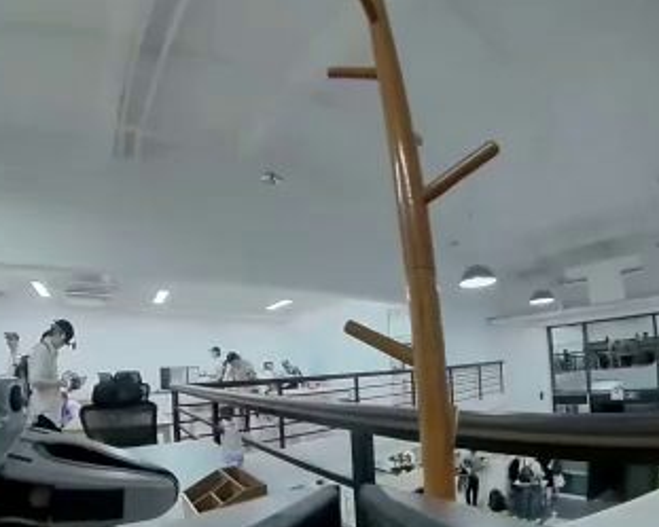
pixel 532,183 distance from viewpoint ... 3.439 m
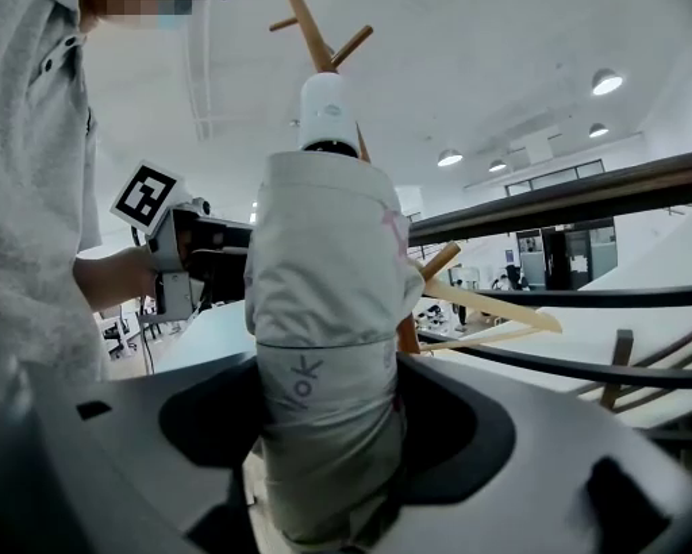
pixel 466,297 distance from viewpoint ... 0.259 m
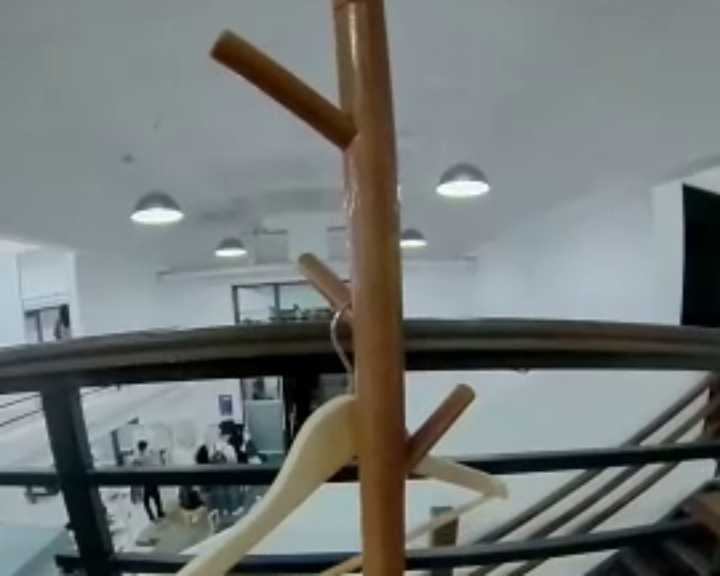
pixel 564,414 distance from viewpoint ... 2.135 m
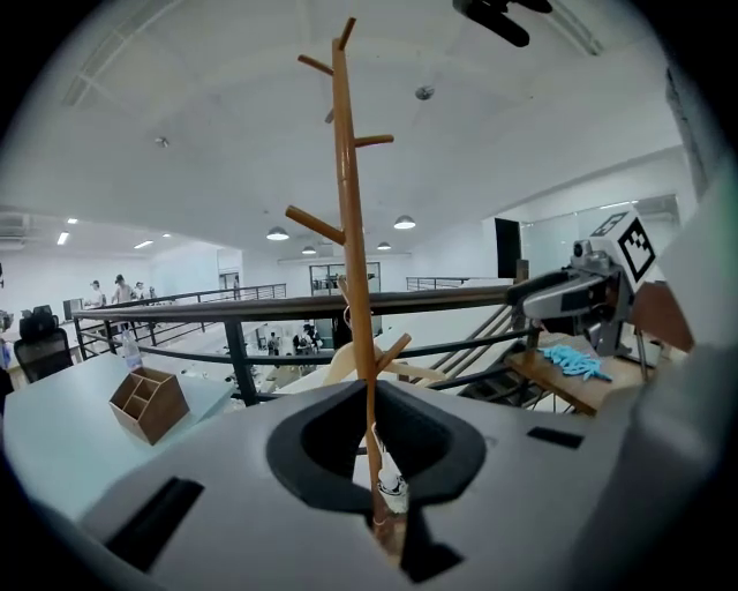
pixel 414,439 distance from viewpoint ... 0.067 m
